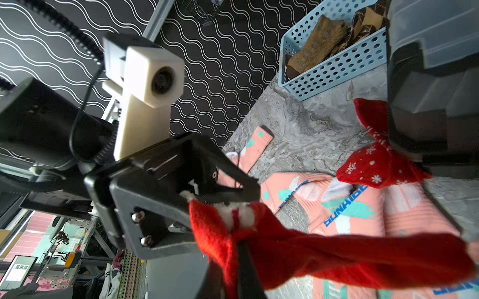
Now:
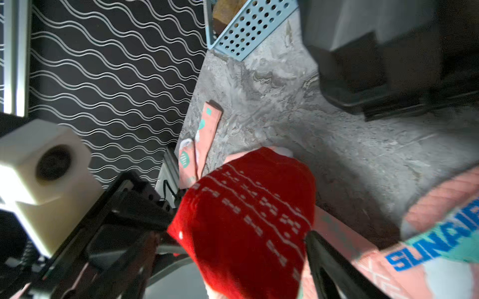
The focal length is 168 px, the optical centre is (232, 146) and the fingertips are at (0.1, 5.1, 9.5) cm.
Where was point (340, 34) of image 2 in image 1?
[422, 104]
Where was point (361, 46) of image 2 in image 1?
[434, 115]
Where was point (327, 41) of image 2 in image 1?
[412, 107]
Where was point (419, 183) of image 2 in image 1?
[463, 236]
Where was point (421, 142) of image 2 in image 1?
[467, 202]
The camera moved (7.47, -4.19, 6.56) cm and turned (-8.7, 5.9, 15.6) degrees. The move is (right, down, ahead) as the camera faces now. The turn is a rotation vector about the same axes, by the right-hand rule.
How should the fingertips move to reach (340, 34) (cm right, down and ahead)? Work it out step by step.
Same point in image 1: (422, 104)
Lens distortion: small
Without the rotation = (422, 104) rotated by (8.7, -5.9, -15.6) degrees = (378, 35)
Parallax in x = 378 - 340 = 38 px
Pixels from centre = 378 - 232 = 146 px
Depth = (focal length × move right - pixels from centre × move ahead) / parallax = (168 × 7.47 - 146 × 6.56) / 38 = (1254.96 - 957.76) / 38 = 297.2 / 38 = 7.8 cm
Right of the camera ≈ 5.1 cm
Down from the camera ≈ -4.9 cm
From the fingertips = (right, down, depth) - fingertips = (5.1, -4.9, 7.8) - (0.1, 5.1, 9.5) = (5.0, -10.0, -1.7) cm
If I closed now, would that point be between the fingertips? no
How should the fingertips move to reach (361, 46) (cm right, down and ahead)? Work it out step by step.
Same point in image 1: (434, 115)
Lens distortion: small
Without the rotation = (434, 115) rotated by (8.7, -5.9, -15.6) degrees = (389, 43)
Parallax in x = 389 - 361 = 28 px
Pixels from centre = 389 - 232 = 157 px
Depth = (focal length × move right - pixels from centre × move ahead) / parallax = (168 × 7.47 - 157 × 6.56) / 28 = (1254.96 - 1029.92) / 28 = 225.04 / 28 = 8.0 cm
Right of the camera ≈ 6.2 cm
Down from the camera ≈ -4.5 cm
From the fingertips = (right, down, depth) - fingertips = (6.2, -4.5, 8.0) - (0.1, 5.1, 9.5) = (6.1, -9.6, -1.5) cm
If I closed now, would that point be between the fingertips? no
